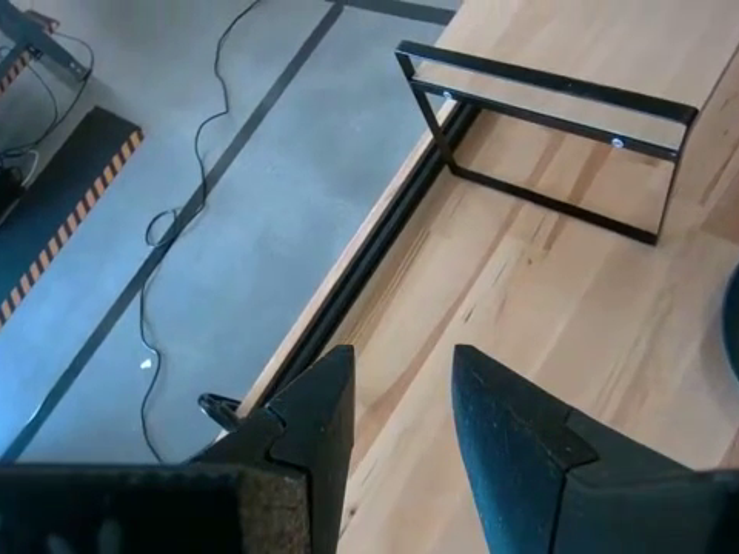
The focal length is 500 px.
Judging by eye, the spot at x=127, y=145 is 2.22 meters from the camera.
Measured in 3D, the distance from the spot at x=26, y=203 to the spot at x=127, y=145 is 0.60 meters.
The range from the camera to the spot at x=211, y=162 is 1.97 meters.
In the real scene, the spot at x=17, y=297 and the spot at x=162, y=194 are separated by 0.79 meters, point to point.
Seen from the camera, the spot at x=162, y=194 lies at a depth of 2.01 meters.
The picture puts the spot at x=17, y=297 at a depth of 2.09 meters.
